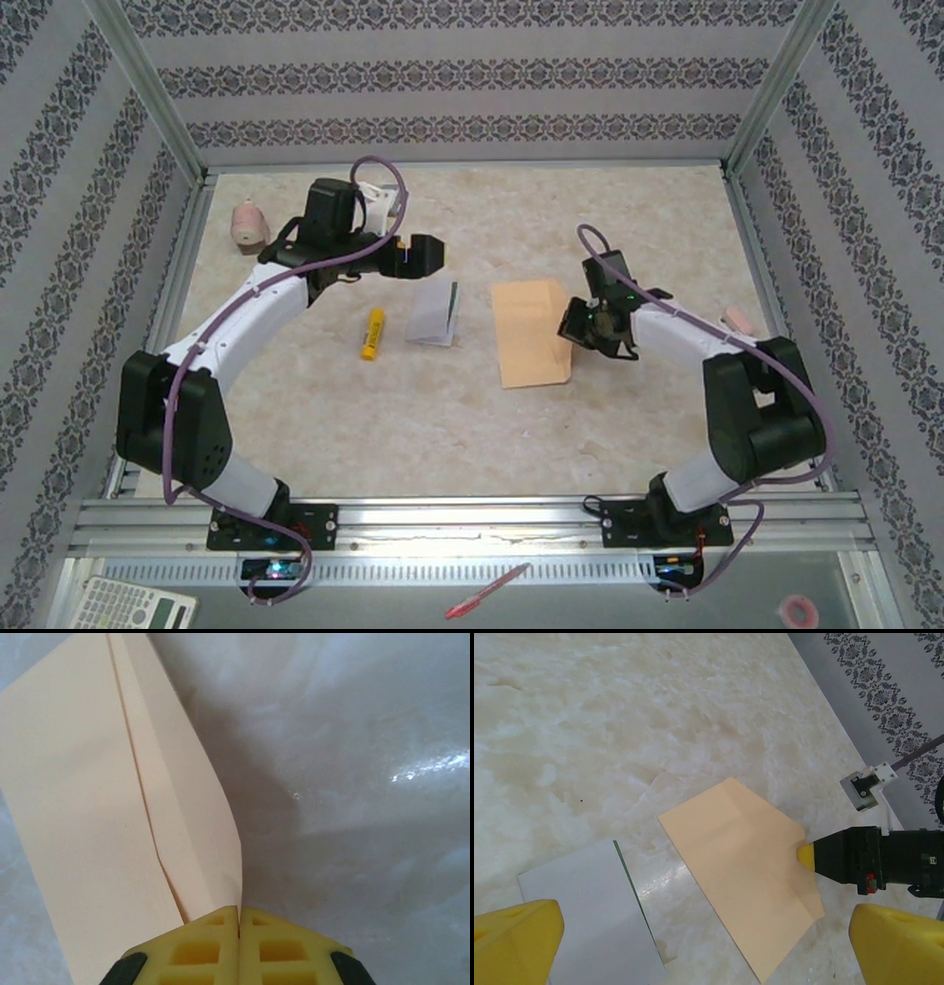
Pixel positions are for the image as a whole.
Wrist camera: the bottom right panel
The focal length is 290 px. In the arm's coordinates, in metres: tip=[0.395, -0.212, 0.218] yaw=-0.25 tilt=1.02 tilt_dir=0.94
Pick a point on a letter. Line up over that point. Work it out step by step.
Letter: at (585, 914)
Spot straight below the gripper: (585, 937)
Offset right in the image ≈ -0.004 m
Offset up in the image ≈ 0.019 m
Image right, in the arm's axes = (cos(yaw), sin(yaw)) = (cos(-0.25), sin(-0.25)) = (0.969, -0.247)
Image up, in the arm's axes = (-sin(yaw), cos(yaw)) = (0.247, 0.969)
Move = offset right × image right + offset up × image up = -0.004 × (0.969, -0.247) + 0.019 × (0.247, 0.969) = (0.001, 0.019) m
Goal = tip + move = (0.395, -0.212) + (0.001, 0.019) = (0.396, -0.193) m
Length of the move = √(0.001² + 0.019²) = 0.019 m
Lined up before the move (within 0.02 m)? 0.019 < 0.02, so yes
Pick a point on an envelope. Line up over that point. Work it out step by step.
Envelope: at (738, 861)
Spot straight below the gripper: (585, 937)
Offset right in the image ≈ 0.165 m
Offset up in the image ≈ 0.093 m
Image right, in the arm's axes = (cos(yaw), sin(yaw)) = (cos(-0.25), sin(-0.25)) = (0.969, -0.247)
Image up, in the arm's axes = (-sin(yaw), cos(yaw)) = (0.247, 0.969)
Move = offset right × image right + offset up × image up = 0.165 × (0.969, -0.247) + 0.093 × (0.247, 0.969) = (0.183, 0.049) m
Goal = tip + move = (0.395, -0.212) + (0.183, 0.049) = (0.578, -0.163) m
Length of the move = √(0.183² + 0.049²) = 0.189 m
Lined up before the move (within 0.02 m)? 0.189 ≥ 0.02, so no
